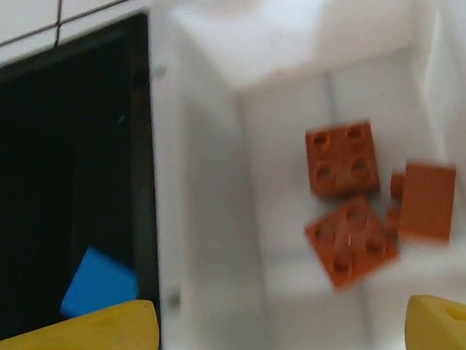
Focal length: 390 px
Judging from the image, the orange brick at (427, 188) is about 31 mm long.
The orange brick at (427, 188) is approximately 19 mm in width.
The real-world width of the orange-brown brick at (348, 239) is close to 31 mm.
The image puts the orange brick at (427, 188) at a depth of 156 mm.
